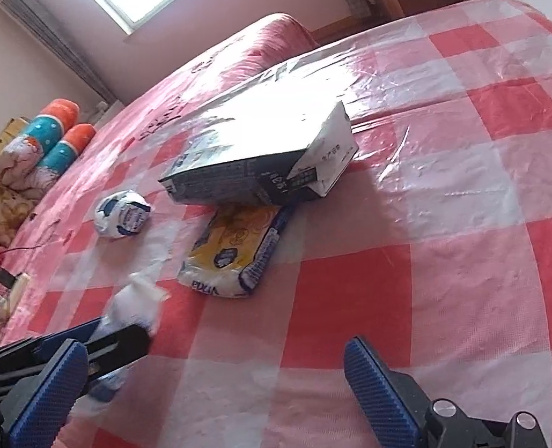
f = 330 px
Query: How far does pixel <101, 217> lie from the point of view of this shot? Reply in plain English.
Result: Somewhere near 32.3 centimeters.
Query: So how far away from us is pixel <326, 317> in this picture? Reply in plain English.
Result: The camera is 14.1 centimeters from pixel <326, 317>.
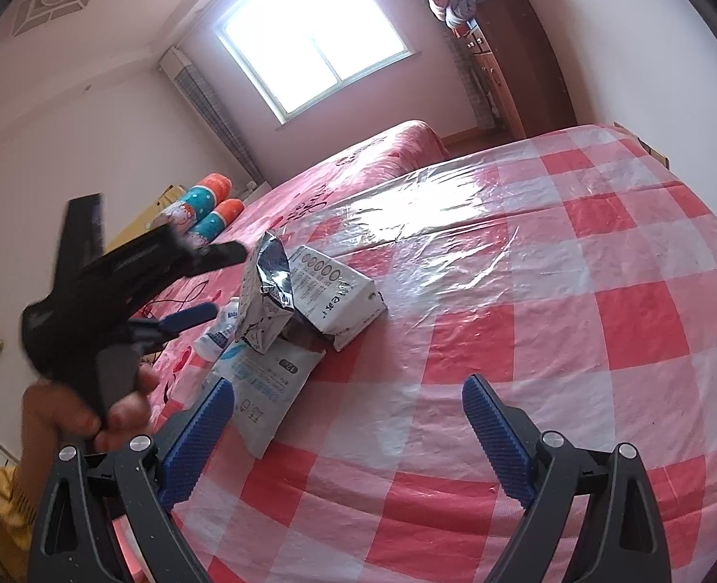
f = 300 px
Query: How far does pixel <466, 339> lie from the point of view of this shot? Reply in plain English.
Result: Somewhere near 18.0 centimeters.
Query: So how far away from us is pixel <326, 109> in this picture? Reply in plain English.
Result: The camera is 234.6 centimeters from pixel <326, 109>.
